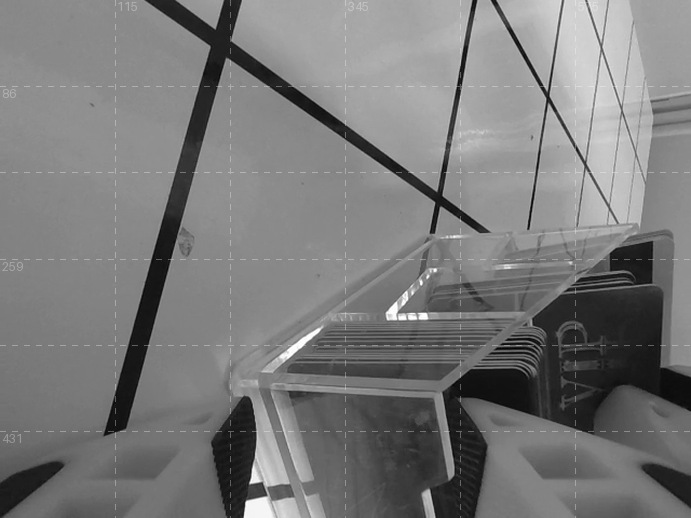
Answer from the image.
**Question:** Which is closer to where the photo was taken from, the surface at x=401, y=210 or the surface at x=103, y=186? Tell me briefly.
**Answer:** The surface at x=103, y=186 is closest.

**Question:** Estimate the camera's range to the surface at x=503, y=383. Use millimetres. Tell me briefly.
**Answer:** Looks like 85 millimeters.

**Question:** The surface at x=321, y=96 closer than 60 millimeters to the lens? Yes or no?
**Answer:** no

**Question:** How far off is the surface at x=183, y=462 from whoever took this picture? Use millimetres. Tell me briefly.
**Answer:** Roughly 65 millimeters from the viewpoint.

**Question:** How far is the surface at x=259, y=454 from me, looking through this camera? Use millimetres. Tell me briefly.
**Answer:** 107 millimeters.

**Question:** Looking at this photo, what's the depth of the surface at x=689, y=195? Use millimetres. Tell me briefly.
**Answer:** 573 millimeters, roughly.

